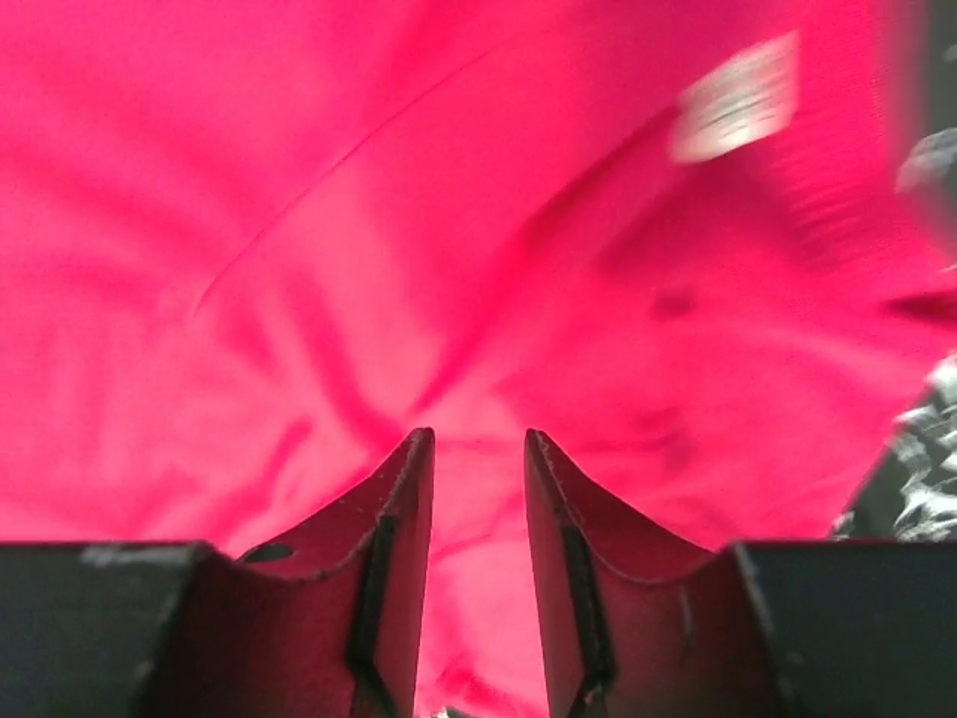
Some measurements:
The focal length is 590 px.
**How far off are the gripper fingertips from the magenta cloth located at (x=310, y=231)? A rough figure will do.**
94 mm.

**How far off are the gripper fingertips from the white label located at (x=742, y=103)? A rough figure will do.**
113 mm.

